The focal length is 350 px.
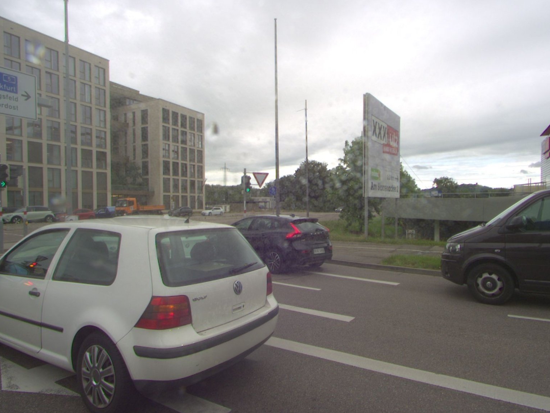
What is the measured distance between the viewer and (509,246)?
5.80 meters

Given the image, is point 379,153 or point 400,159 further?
point 400,159

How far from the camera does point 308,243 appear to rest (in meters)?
8.66

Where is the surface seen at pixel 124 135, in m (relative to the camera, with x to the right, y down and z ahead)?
(-33.62, -15.24, 79.16)

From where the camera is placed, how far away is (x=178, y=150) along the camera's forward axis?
78.9m

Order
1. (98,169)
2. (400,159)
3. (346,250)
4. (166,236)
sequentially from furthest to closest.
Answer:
(98,169) > (400,159) > (346,250) > (166,236)

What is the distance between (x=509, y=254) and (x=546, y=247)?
51cm

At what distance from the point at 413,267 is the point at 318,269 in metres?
2.44

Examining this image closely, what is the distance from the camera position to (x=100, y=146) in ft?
203

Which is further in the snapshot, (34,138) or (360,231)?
(34,138)

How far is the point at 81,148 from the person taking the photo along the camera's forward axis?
58.6m

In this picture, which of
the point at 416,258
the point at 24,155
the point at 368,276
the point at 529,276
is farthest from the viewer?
the point at 24,155

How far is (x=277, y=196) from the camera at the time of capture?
64.2 feet

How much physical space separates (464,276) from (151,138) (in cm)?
7631

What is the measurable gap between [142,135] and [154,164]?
23.7 feet

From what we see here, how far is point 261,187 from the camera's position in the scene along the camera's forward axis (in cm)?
1789

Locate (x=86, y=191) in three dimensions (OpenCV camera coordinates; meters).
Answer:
(-31.69, -2.41, 59.54)

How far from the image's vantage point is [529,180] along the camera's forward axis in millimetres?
58026

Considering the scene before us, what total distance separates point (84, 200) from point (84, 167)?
531 centimetres

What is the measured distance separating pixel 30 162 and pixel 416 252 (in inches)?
2260

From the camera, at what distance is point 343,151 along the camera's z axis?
32.7 meters

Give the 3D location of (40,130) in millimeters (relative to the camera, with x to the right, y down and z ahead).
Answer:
(-35204, -10996, 53058)

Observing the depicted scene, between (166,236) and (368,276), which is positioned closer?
(166,236)
